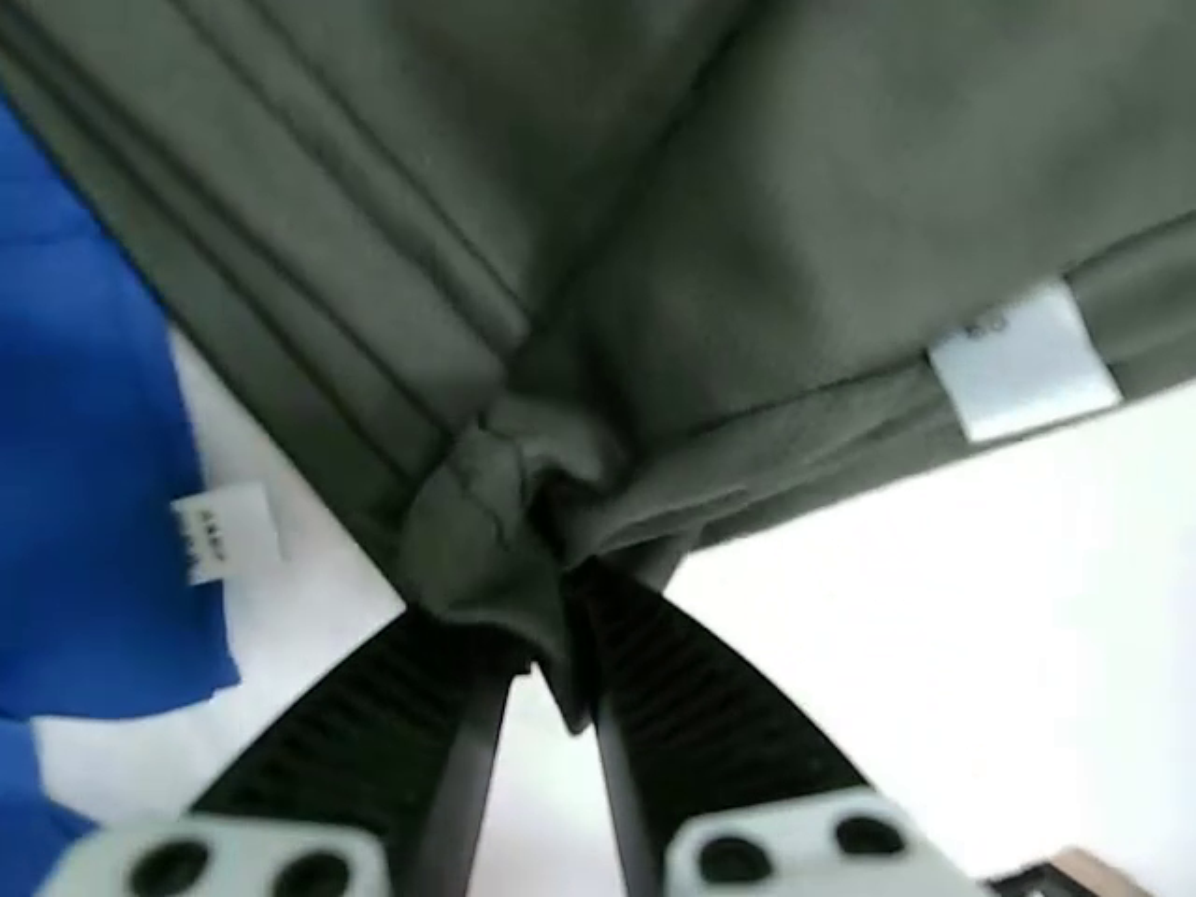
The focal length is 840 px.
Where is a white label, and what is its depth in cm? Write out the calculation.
Pixel: (1019, 372)
Endpoints: (955, 406), (1091, 339)
Size in the image = sqrt((1091 - 955)**2 + (406 - 339)**2) = 152 px
Physical size ~ 2.1 cm
Depth = focal length * physical size / size in the image = 840 * 2.1 / 152 = 11.6 cm
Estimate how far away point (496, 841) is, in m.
0.162
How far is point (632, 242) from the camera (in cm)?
10.9
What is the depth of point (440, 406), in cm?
11.9
